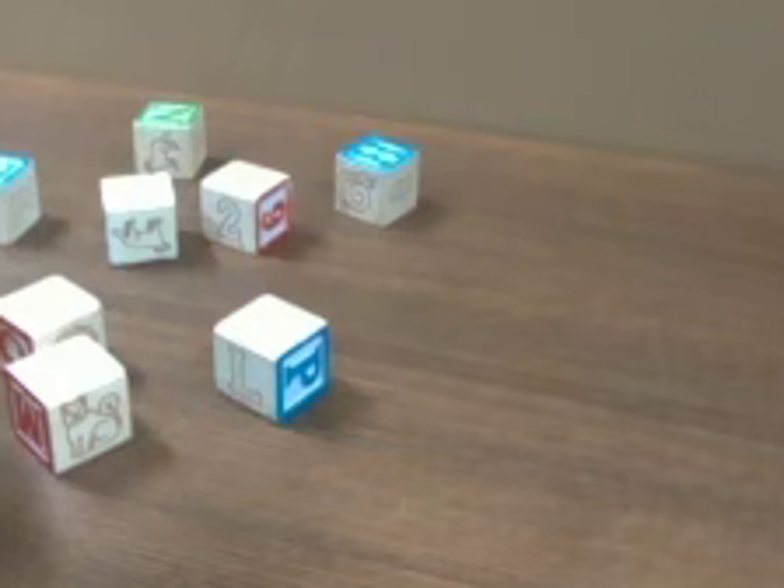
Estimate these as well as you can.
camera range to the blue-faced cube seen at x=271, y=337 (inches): 15.7
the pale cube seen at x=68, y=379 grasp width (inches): 1.7
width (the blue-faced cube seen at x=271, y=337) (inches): 1.8
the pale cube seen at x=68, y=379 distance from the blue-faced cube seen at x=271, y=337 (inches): 2.7
